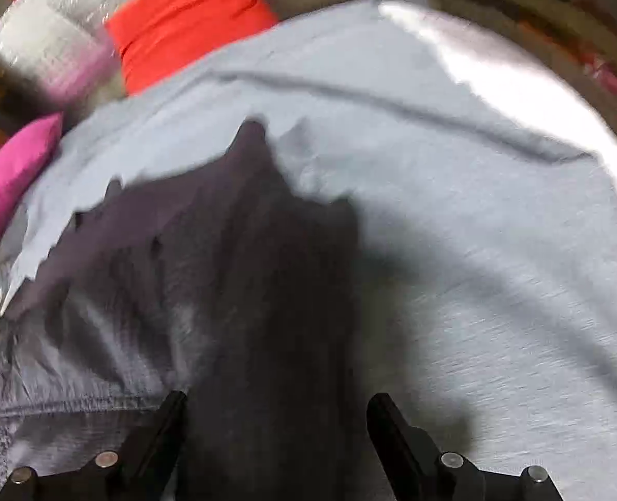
Q: How far away from the viewer does the spot at pixel <460, 458> sit? A rough figure will do. Answer in a sentence.
A: I'd say 0.07 m.
Q: How far away from the viewer does the spot at pixel <442, 256> sit? A rough figure will do. Answer in a sentence.
A: I'd say 0.19 m.
Q: How far away from the viewer does the spot at pixel <456, 416> sit? A rough figure will do. Answer in a sentence.
A: I'd say 0.14 m.
Q: How far away from the viewer does the spot at pixel <455, 343> sit? A rough figure will do. Answer in a sentence.
A: I'd say 0.16 m.
Q: How far away from the viewer does the spot at pixel <10, 283> sit? A rough figure will do. Answer in a sentence.
A: I'd say 0.58 m.
Q: How far away from the viewer does the spot at pixel <61, 190> sit? A rough figure will do. Answer in a sentence.
A: I'd say 0.52 m.
